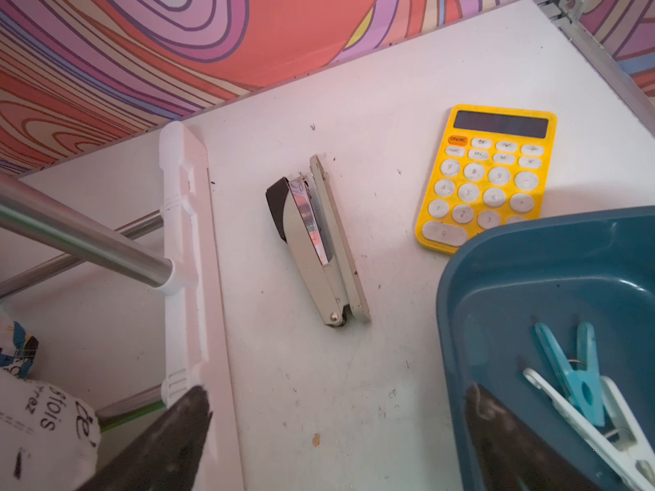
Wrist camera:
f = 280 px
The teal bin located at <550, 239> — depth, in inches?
I'd say 6.4 inches.

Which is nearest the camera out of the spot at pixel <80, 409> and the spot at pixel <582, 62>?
Pretty sure it's the spot at pixel <80, 409>.

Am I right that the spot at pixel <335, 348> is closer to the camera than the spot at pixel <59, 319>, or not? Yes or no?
yes

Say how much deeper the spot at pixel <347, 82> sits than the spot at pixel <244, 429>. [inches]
I'd say 5.0 inches.

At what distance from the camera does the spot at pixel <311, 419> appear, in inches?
Roughly 8.1 inches from the viewpoint.

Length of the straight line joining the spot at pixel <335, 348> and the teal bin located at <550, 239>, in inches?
Somewhere around 6.4 inches.

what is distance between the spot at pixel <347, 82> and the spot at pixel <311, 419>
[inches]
Straight line: 13.5 inches.

